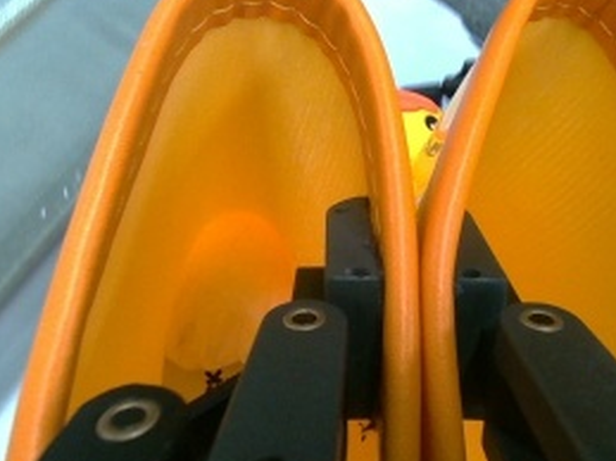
(1) the depth at the point at [541, 352]?
Solution: 2.6 inches
(2) the depth at the point at [22, 15]?
Solution: 16.9 inches
(3) the depth at the point at [46, 226]?
Solution: 15.2 inches
(4) the depth at the point at [419, 398]?
Solution: 3.0 inches
(5) the depth at the point at [417, 312]?
Solution: 3.2 inches
